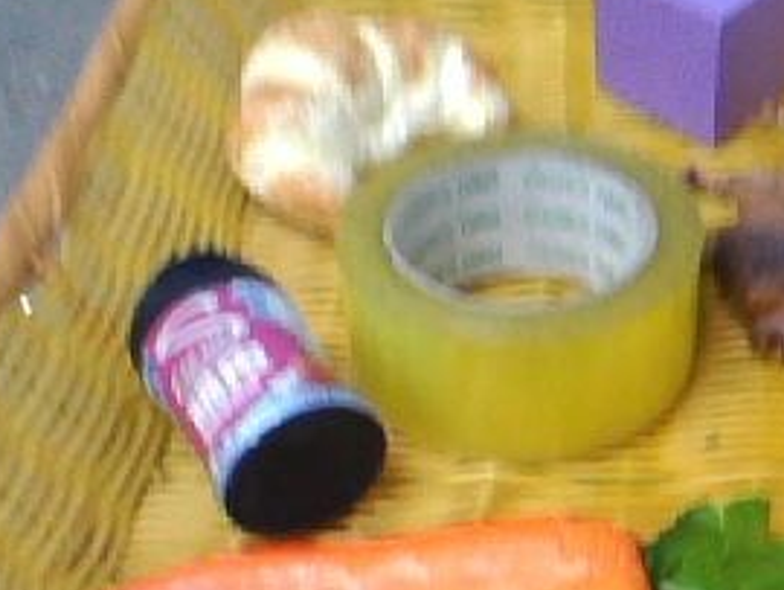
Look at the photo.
Operator: Is the dark can located at x=227, y=356 narrow enough for the fingers, given they open to 2.8 centimeters?
Robot: No
Operator: Would the gripper, opening to 19 centimeters, be wide enough for the tape located at x=460, y=239?
Robot: Yes
Operator: Pick the tape located at x=460, y=239 as your reference: is the dark can located at x=227, y=356 to the left or to the right in the frame?
Robot: Left
Operator: Relative to the yellow basket located at x=21, y=483, is the tape located at x=460, y=239 up or down in the image?
Robot: Up
Operator: The tape located at x=460, y=239 stays put; if you carried the yellow basket located at x=21, y=483 there, would you move it right or left across the image?
Robot: Right
